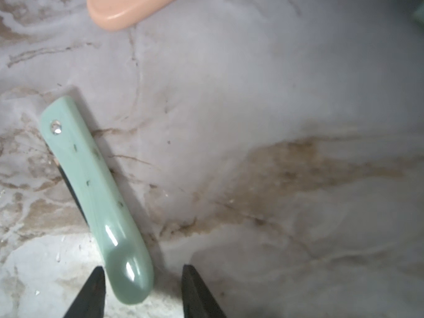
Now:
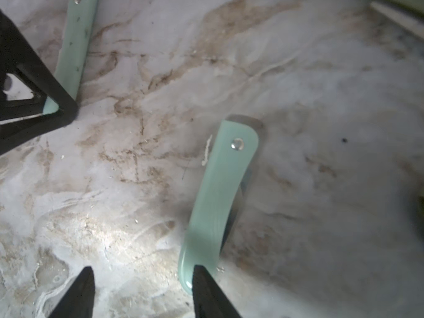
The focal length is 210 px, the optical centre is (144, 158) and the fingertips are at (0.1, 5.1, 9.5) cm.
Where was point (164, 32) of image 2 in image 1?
[186, 160]
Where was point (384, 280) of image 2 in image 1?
out of view
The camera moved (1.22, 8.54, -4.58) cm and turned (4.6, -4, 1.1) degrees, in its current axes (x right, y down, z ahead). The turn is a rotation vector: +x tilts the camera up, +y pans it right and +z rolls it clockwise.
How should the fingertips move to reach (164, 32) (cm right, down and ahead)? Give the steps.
Same point in image 1: (186, 160)
Lens distortion: small
With the camera's turn undone = (186, 160) rotated by (-4.6, 4, -1.1) degrees = (202, 176)
Disparity in y = 176 - 32 = 144 px
Pixels from centre = 176 - 158 = 18 px
Depth = (focal length · move down - pixels from centre · move ahead) / disparity = (210 · 8.54 - 18 · (-4.58)) / 144 = (1793.4 - (-82.44)) / 144 = 1875.84 / 144 = 13.0 cm
Right of the camera ≈ 1.2 cm
Down from the camera ≈ -7.3 cm
From the fingertips = (right, down, depth) - fingertips = (1.2, -7.3, 13.0) - (0.1, 5.1, 9.5) = (1.1, -12.4, 3.5) cm
Is that point where the fingertips would close? no
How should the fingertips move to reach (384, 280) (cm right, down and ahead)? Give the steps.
Same point in image 1: out of view, so can't triangulate
Depth ≈ 10.0 cm
Right of the camera ≈ 11.5 cm
Down from the camera ≈ 5.4 cm
From the fingertips = (right, down, depth) - fingertips = (11.5, 5.4, 10.0) - (0.1, 5.1, 9.5) = (11.4, 0.3, 0.5) cm
Is that point where the fingertips would close? no
